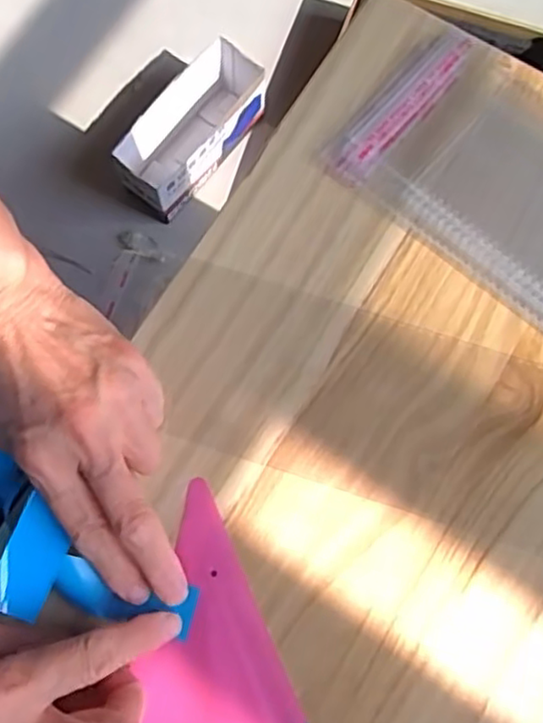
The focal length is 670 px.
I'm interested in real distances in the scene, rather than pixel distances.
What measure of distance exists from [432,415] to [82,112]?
0.78 metres

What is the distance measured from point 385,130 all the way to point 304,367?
0.14 meters

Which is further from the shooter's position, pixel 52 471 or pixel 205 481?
pixel 205 481

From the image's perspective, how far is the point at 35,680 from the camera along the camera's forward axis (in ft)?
0.80

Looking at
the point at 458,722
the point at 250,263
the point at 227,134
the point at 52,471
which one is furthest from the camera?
the point at 227,134

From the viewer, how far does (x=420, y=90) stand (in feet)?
1.19

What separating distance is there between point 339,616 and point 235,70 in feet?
2.46

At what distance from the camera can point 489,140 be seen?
13.92 inches

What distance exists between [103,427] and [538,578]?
0.21 m

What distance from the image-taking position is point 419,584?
1.012 feet

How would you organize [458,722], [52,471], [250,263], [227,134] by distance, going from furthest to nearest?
[227,134] > [250,263] > [458,722] > [52,471]

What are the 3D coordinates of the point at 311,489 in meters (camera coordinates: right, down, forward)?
(0.019, 0.061, 0.316)

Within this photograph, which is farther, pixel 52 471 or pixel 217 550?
pixel 217 550

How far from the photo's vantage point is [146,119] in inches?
32.52

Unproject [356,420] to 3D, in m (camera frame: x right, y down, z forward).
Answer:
(0.040, 0.028, 0.321)

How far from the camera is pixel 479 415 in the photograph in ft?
1.07

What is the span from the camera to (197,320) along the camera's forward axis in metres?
0.33

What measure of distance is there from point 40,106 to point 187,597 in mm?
839

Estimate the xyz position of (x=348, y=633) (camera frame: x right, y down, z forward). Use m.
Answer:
(0.034, 0.122, 0.301)

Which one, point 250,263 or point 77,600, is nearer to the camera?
point 77,600

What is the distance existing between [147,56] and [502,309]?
78.7 centimetres

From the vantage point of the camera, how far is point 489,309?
33.8 cm

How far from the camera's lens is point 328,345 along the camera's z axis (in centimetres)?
33.2
